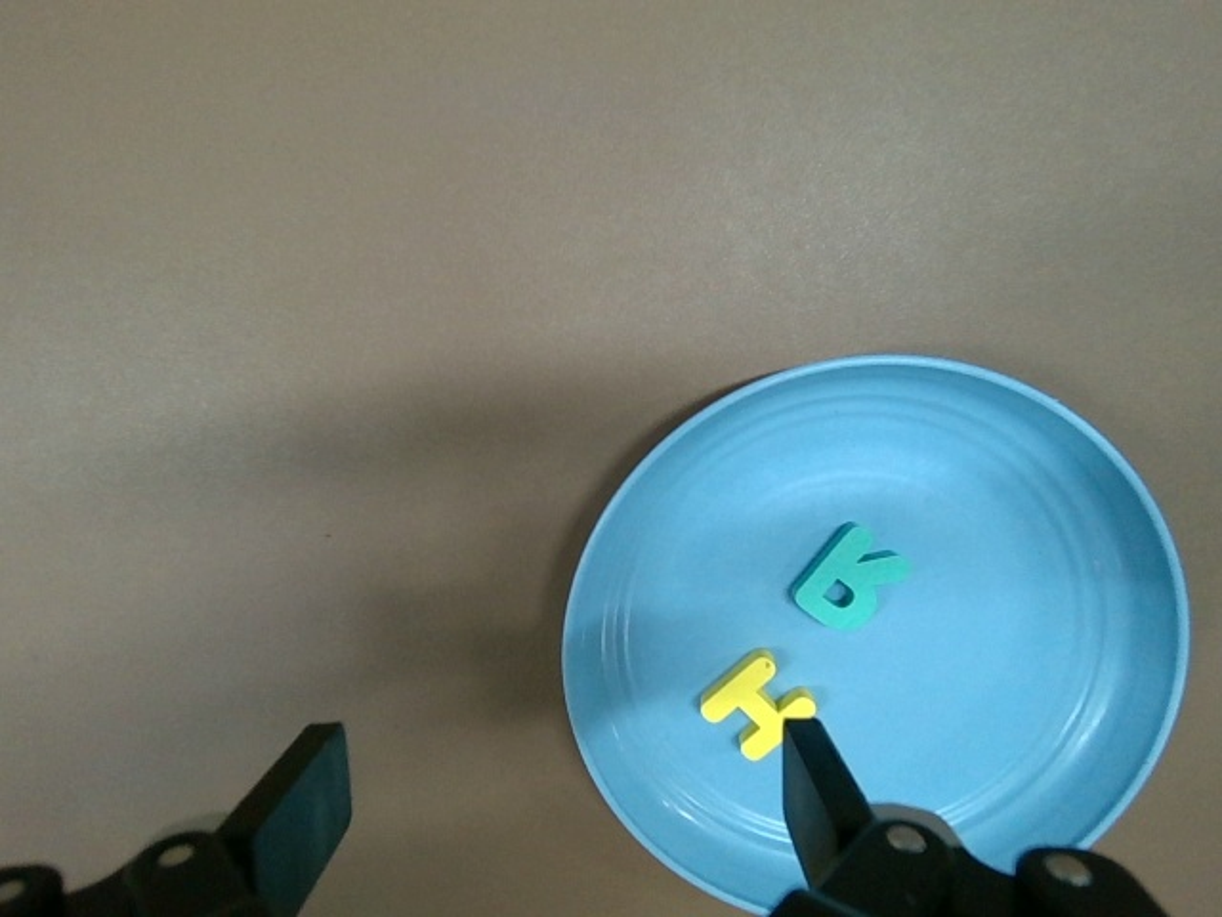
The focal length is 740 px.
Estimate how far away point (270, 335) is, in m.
0.25
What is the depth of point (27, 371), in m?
0.26
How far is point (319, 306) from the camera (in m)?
0.25
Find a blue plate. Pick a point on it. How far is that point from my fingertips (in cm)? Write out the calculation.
Where the fingertips would meet: pixel (566, 730), depth: about 16.4 cm
Blue plate: pixel (991, 574), depth: about 24.8 cm
Ahead = object depth - fingertip depth = 24.8 - 16.4 = 8.4 cm
Right of the fingertips: about 13.8 cm
Down from the fingertips: about -2.2 cm
Distance = sqrt(ahead^2 + right^2 + down^2) = sqrt(8.4^2 + 13.8^2 + (-2.2)^2) = 16.3 cm
